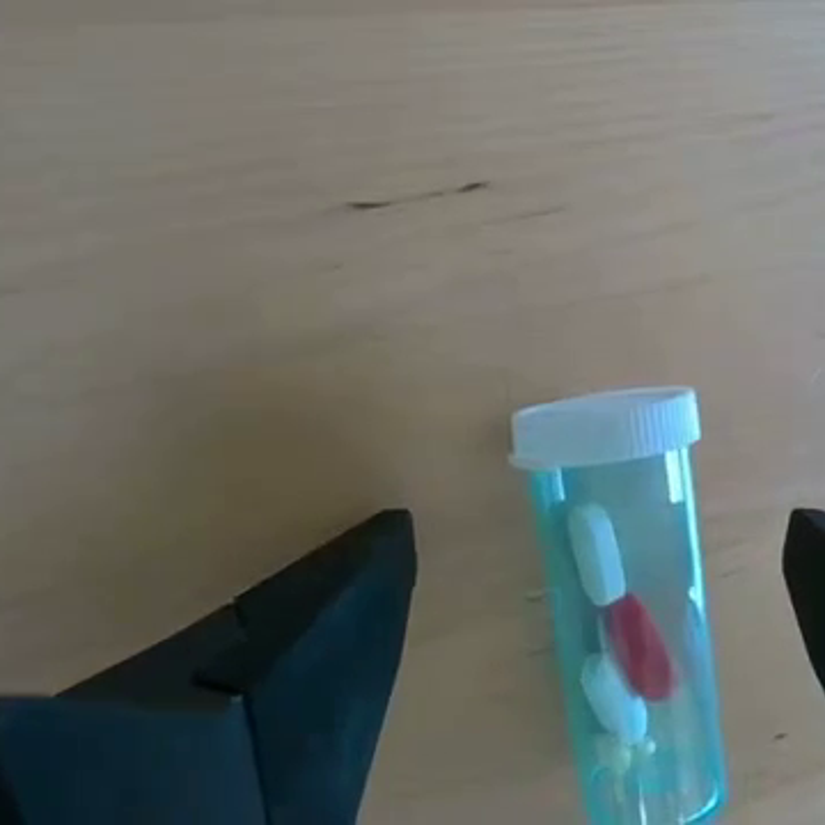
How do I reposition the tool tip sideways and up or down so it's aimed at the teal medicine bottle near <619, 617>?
right by 0.004 m and down by 0.011 m

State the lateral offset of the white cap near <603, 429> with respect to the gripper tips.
right by 0.001 m

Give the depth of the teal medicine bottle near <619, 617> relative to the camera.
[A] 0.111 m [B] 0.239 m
[A]

